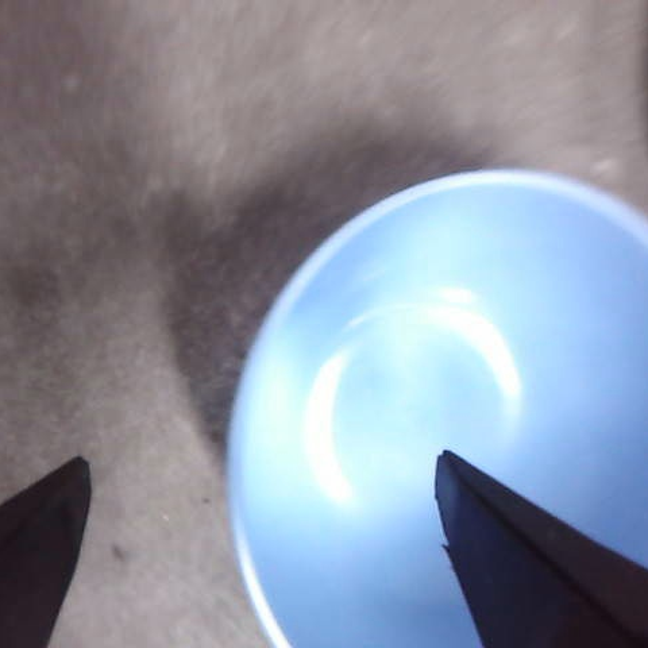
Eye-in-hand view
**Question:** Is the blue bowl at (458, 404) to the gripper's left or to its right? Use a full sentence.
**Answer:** Aligning the TCP with the blue bowl at (458, 404) requires a shift to the right.

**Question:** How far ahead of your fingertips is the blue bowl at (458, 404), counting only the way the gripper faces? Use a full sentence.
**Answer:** The remaining forward travel before the fingers are even with the blue bowl at (458, 404) is 66 millimetres.

